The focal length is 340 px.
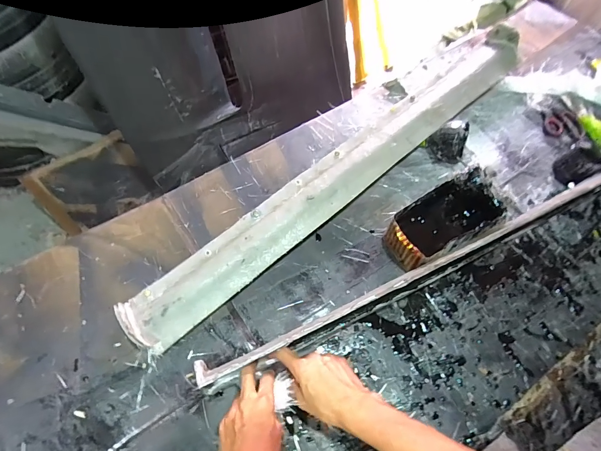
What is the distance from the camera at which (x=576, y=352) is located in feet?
1.85

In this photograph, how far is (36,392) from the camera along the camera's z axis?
514mm

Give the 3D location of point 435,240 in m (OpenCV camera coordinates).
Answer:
(0.257, 0.028, 0.649)

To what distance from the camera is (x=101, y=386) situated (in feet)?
1.72

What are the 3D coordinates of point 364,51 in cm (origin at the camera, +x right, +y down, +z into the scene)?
(34.5, -92.7, 183.1)

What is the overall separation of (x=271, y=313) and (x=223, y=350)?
9.7 centimetres

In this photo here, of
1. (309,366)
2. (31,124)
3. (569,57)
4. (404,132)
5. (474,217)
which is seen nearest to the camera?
(309,366)

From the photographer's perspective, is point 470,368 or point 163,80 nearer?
point 470,368

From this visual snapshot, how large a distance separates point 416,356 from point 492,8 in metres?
1.93

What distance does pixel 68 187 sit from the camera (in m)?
1.23

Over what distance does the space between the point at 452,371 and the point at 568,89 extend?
28.75 inches

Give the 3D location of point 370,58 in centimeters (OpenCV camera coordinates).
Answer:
(38.5, -91.5, 187.0)

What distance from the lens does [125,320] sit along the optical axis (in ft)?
1.70

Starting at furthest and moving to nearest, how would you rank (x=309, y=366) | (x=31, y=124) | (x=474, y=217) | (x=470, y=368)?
(x=31, y=124) > (x=474, y=217) > (x=470, y=368) > (x=309, y=366)

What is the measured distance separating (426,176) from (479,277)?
229 mm

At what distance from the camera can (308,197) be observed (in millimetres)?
639

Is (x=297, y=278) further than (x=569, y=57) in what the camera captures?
No

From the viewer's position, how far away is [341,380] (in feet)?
1.42

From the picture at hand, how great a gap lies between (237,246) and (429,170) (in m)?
0.43

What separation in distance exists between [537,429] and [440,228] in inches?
13.67

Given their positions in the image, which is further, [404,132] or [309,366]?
[404,132]

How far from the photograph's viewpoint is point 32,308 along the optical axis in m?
0.57

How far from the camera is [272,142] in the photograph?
746 millimetres
